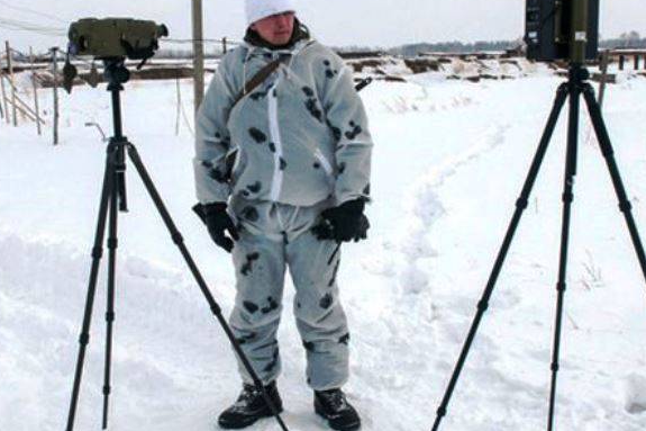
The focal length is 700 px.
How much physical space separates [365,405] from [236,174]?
1183mm

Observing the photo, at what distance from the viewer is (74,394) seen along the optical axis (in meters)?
2.59

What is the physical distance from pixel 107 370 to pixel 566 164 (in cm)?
202

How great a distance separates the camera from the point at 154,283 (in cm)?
435

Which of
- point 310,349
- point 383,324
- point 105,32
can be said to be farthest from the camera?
point 383,324

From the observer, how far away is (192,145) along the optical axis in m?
9.91

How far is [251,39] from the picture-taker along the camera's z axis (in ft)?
9.16

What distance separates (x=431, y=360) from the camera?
352 cm

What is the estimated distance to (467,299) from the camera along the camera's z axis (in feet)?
13.9

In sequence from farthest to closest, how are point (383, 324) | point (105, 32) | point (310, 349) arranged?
point (383, 324)
point (310, 349)
point (105, 32)

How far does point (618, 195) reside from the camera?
7.62ft

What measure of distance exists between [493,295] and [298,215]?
1972mm

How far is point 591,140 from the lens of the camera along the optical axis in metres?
10.4

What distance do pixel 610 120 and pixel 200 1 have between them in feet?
31.8

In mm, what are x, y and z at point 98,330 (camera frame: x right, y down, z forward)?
(-1251, 636, 3921)

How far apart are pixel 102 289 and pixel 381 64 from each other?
97.8ft

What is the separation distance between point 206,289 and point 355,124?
2.92ft

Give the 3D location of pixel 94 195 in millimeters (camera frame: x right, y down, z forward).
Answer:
(-2200, -197, 6740)

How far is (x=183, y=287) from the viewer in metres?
4.26

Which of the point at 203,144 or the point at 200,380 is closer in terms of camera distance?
the point at 203,144

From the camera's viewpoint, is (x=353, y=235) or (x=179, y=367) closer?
(x=353, y=235)

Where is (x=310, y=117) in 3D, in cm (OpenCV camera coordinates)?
(-5, -39, 273)
